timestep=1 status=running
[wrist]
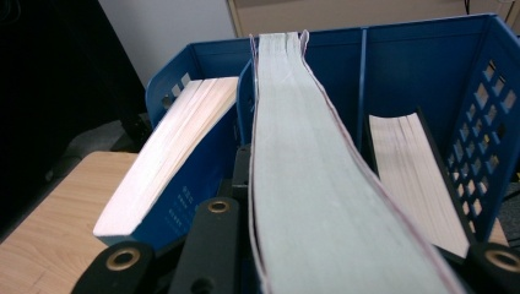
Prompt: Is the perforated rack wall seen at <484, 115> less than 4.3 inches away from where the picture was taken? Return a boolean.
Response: False

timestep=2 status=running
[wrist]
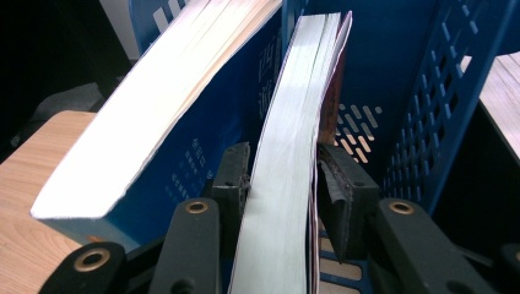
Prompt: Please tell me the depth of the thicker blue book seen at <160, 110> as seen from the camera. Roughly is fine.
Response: 4 inches

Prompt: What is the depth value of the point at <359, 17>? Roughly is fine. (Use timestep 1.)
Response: 46 inches

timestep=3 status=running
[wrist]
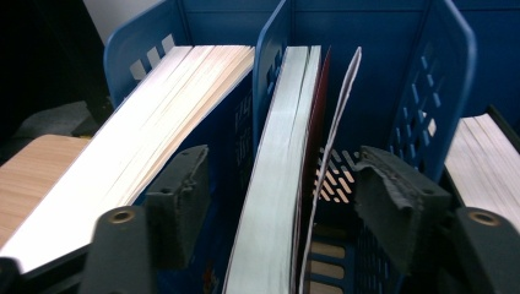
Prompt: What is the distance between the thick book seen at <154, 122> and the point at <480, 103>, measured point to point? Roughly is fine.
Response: 8 inches

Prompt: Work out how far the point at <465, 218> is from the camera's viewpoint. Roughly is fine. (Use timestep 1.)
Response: 6 inches

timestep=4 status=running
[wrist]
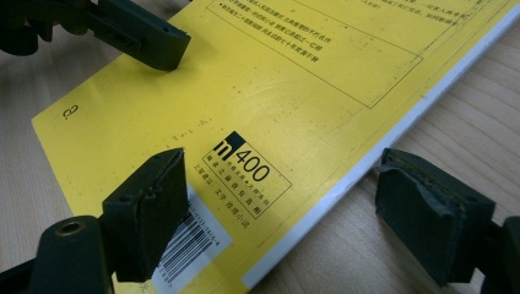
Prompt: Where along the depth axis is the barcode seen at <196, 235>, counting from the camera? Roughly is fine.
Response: 5 inches

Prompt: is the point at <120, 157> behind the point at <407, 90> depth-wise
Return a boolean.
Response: True

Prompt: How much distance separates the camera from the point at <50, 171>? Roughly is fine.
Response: 7 inches

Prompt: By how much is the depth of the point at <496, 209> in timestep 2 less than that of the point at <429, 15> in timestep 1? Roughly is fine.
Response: 39 inches

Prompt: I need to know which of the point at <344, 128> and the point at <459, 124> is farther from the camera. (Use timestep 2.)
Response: The point at <344, 128>

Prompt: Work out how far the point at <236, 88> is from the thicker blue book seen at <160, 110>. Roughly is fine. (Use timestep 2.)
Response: 2 inches

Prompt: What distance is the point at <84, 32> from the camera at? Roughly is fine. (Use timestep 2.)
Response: 50 inches

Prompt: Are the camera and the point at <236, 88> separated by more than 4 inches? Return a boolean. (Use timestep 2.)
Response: True

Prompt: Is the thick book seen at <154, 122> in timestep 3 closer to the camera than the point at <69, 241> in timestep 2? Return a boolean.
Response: True

